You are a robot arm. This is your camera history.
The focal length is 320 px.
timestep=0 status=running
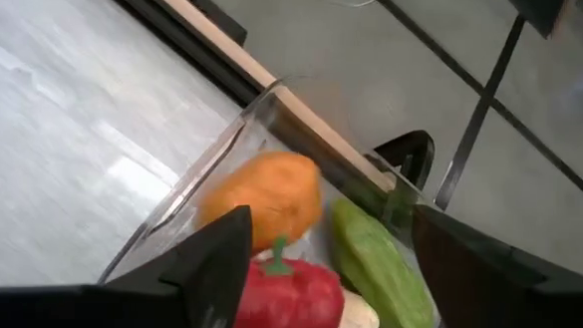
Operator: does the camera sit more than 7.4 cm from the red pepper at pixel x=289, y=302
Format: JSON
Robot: {"value": true}
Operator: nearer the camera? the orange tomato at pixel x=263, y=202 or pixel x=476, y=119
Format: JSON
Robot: {"value": "orange tomato at pixel x=263, y=202"}
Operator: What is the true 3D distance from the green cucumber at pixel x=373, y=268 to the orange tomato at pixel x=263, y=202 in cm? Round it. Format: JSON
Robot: {"value_cm": 10}
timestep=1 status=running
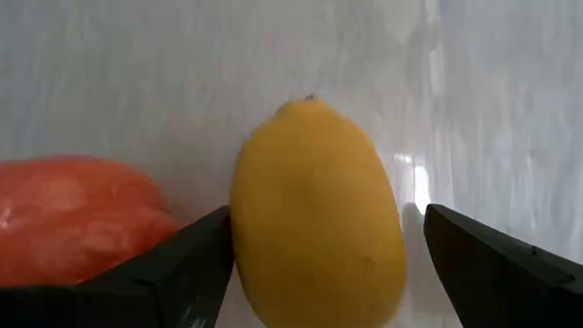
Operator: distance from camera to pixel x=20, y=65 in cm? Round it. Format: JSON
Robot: {"value_cm": 15}
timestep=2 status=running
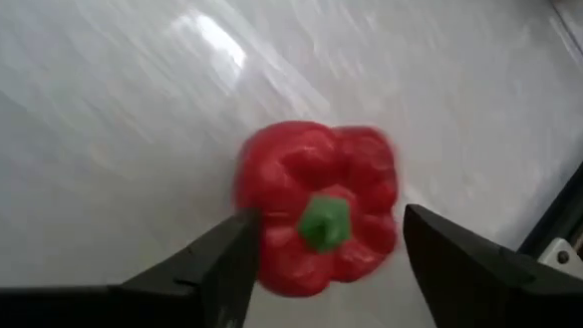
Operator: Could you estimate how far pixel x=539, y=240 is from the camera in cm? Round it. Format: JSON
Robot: {"value_cm": 23}
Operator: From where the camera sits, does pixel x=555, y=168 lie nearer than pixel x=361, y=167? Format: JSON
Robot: {"value": false}
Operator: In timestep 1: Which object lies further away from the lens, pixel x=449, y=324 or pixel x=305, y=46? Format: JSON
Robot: {"value": "pixel x=305, y=46"}
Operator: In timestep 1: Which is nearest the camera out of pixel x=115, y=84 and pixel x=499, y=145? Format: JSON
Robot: {"value": "pixel x=499, y=145"}
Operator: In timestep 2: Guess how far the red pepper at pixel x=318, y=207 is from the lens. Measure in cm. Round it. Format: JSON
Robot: {"value_cm": 11}
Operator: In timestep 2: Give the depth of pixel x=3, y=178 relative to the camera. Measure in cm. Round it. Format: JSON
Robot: {"value_cm": 16}
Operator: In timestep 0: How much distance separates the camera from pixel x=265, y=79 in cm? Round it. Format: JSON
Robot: {"value_cm": 28}
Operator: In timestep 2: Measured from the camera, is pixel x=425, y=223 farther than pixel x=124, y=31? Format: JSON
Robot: {"value": false}
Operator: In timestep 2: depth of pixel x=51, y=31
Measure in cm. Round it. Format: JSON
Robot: {"value_cm": 15}
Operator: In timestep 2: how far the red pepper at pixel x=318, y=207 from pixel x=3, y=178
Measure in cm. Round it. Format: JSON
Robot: {"value_cm": 15}
